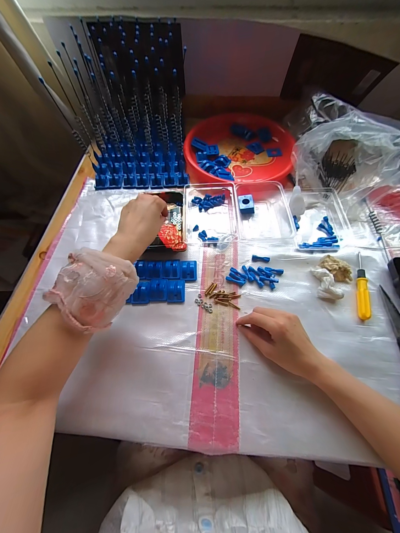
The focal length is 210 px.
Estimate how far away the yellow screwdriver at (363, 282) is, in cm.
40.6
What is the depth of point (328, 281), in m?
0.39
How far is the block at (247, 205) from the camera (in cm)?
50.1
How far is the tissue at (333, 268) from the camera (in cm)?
41.6
